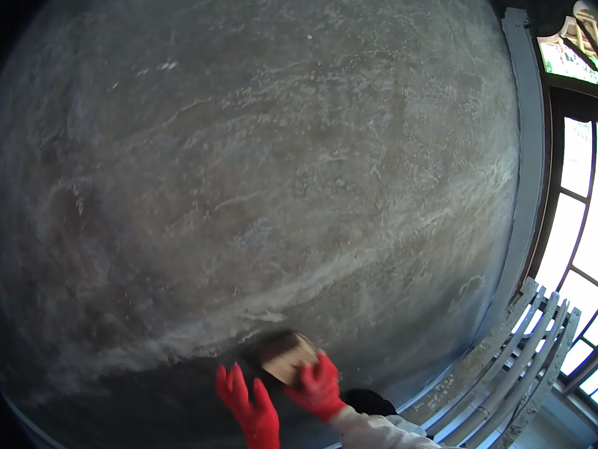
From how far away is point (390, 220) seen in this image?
0.402 m

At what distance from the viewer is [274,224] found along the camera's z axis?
0.322m

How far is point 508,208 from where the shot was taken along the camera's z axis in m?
0.640

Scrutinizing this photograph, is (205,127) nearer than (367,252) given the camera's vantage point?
Yes

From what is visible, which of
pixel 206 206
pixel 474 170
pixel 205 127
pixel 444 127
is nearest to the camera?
pixel 205 127

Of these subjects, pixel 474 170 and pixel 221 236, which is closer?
pixel 221 236

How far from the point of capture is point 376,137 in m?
0.331

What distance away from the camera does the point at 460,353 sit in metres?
1.127

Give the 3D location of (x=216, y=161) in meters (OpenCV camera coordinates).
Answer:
(-0.103, -0.077, 0.264)

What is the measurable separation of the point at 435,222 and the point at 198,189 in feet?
1.577

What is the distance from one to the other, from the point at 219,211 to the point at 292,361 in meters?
0.294

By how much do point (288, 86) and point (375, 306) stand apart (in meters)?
0.463

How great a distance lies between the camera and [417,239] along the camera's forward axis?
45.0 centimetres

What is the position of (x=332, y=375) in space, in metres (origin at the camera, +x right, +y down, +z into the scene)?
(0.066, 0.322, 0.409)

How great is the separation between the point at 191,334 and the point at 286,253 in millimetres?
221

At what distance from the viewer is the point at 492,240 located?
2.121ft

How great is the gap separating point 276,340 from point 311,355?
72 millimetres

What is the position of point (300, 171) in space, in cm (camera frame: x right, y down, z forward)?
(0.2, -7.2, 30.8)

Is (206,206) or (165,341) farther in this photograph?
(165,341)

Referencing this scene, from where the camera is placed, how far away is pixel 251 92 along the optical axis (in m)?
0.247

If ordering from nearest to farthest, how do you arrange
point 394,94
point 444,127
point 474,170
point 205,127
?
point 205,127, point 394,94, point 444,127, point 474,170

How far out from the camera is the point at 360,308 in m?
0.455

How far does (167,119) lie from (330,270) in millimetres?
340
